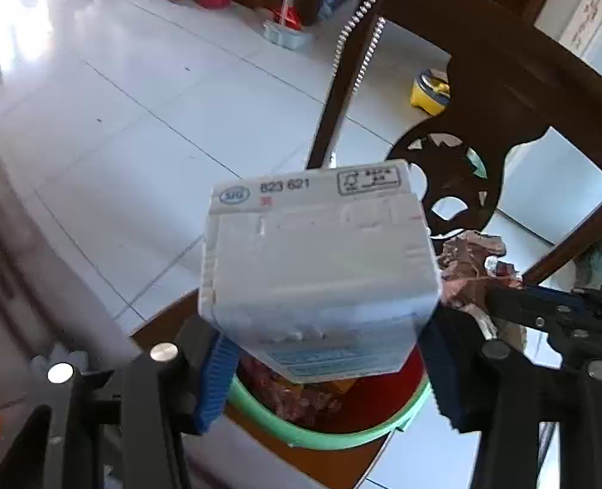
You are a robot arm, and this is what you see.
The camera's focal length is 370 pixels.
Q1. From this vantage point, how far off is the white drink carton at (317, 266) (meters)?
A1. Depth: 0.093 m.

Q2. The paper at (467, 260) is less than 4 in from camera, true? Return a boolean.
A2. false

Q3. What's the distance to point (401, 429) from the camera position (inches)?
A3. Maybe 13.2 in.

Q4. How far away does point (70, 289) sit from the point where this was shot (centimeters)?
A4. Roughly 26.9 cm from the viewpoint.

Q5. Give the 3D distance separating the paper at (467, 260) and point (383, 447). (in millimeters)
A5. The distance is about 475 mm.

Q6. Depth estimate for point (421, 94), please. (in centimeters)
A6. Estimated at 160.2 cm.

